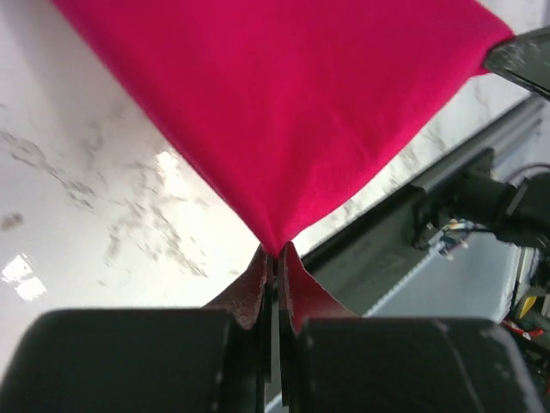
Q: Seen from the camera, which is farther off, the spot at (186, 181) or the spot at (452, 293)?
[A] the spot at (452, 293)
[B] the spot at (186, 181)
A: A
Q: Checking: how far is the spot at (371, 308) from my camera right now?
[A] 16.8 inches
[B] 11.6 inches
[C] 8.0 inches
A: A
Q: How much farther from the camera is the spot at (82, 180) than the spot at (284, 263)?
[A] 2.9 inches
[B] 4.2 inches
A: A
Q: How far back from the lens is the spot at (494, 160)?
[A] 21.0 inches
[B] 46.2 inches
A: A
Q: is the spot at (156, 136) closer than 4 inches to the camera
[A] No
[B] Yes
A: A
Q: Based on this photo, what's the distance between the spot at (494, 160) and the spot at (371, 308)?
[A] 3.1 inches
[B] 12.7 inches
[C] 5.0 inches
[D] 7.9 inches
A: B
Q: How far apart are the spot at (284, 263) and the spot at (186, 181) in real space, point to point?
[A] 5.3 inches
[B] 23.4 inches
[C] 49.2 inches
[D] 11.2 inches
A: A
